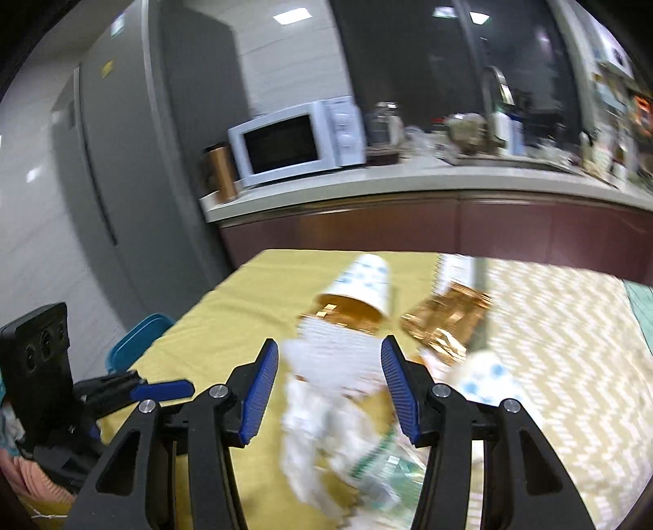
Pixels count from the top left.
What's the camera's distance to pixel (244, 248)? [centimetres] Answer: 78.1
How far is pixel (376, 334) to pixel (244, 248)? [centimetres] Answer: 63.0
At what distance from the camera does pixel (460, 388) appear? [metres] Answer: 0.150
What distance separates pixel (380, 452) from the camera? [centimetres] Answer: 13.9
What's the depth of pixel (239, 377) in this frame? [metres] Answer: 0.086
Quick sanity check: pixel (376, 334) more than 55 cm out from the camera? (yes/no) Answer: no
